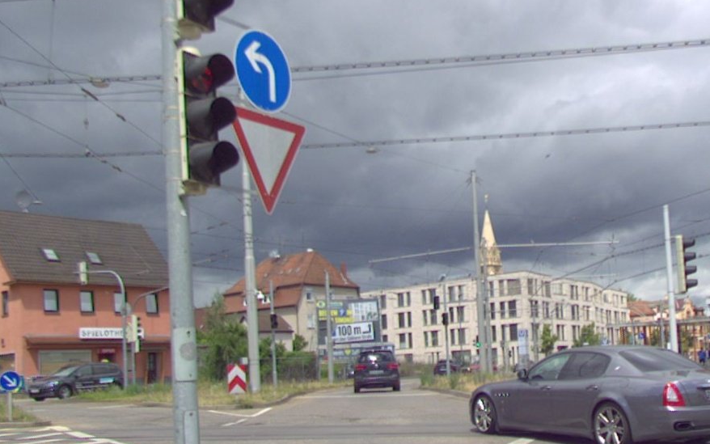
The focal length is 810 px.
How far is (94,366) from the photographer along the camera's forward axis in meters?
49.8

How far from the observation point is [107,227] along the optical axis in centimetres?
5686

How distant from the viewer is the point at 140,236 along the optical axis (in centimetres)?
5798

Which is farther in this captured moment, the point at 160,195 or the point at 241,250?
the point at 241,250

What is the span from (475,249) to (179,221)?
116ft

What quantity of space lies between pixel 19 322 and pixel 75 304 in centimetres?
339

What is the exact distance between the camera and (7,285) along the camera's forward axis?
160 feet

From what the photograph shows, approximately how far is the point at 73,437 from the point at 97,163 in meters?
5.21

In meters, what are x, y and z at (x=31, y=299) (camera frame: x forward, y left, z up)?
(48.10, 18.30, -4.44)

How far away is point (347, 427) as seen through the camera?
17003mm

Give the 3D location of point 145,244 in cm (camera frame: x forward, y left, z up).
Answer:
(5746, 1421, -165)

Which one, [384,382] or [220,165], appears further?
[384,382]

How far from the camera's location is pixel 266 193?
615 centimetres

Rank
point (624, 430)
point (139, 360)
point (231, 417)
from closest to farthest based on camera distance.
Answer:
point (624, 430), point (231, 417), point (139, 360)

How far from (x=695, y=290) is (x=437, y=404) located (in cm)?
1067

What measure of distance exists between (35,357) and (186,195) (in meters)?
46.3

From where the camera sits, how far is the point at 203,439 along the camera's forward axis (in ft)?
48.2

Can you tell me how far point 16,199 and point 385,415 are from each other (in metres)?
41.0

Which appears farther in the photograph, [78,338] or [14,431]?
[78,338]

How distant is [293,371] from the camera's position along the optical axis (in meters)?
62.1

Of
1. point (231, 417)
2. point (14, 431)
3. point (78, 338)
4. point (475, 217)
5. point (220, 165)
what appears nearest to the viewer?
point (220, 165)

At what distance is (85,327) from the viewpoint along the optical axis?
50107mm

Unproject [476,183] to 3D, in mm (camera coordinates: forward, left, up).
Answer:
(40541, -6142, 1884)
